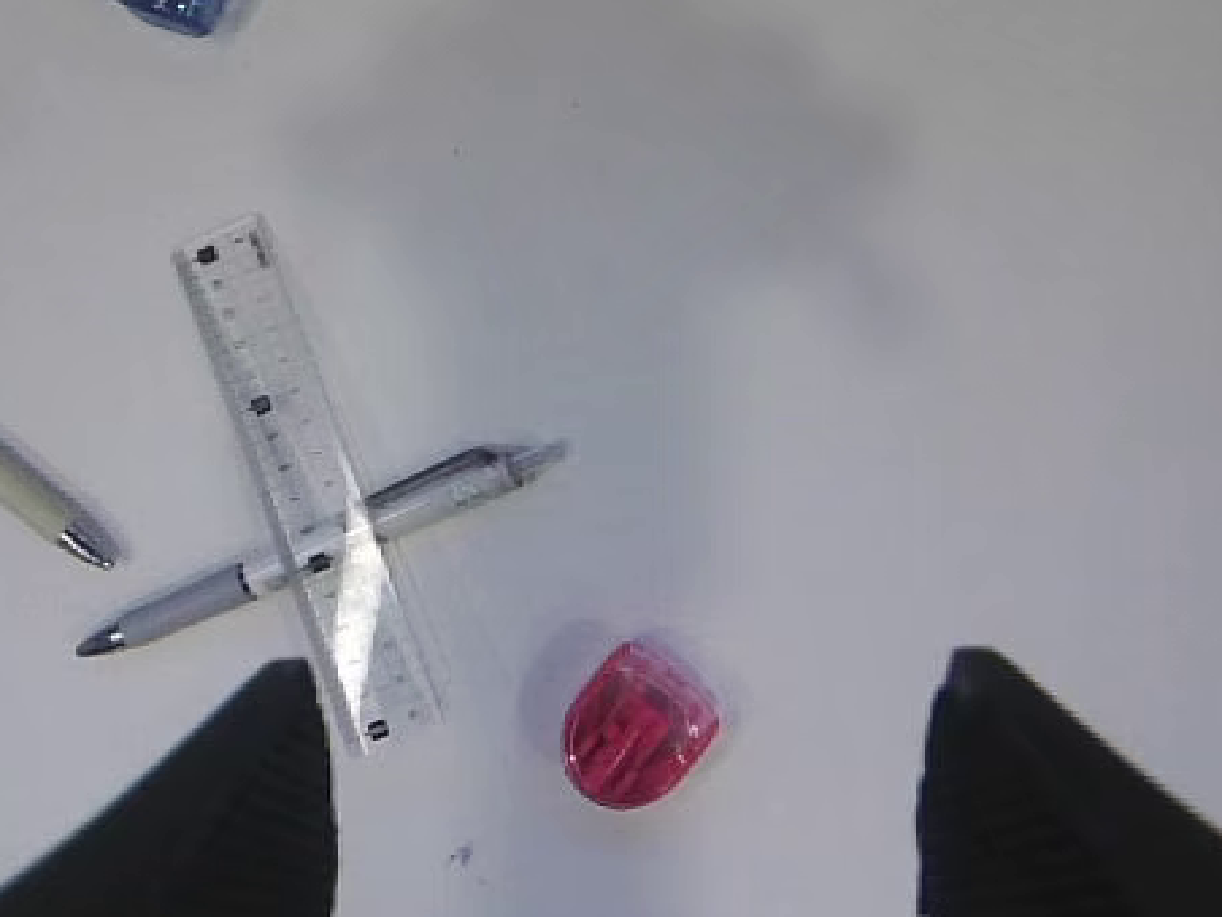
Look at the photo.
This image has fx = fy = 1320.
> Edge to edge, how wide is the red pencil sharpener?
~4.4 centimetres
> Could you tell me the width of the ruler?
~2.8 centimetres
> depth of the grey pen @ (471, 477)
~38.0 centimetres
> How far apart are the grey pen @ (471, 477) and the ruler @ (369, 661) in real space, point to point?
~6.2 centimetres
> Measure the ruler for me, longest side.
~15.9 centimetres
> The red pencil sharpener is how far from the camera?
~36.5 centimetres
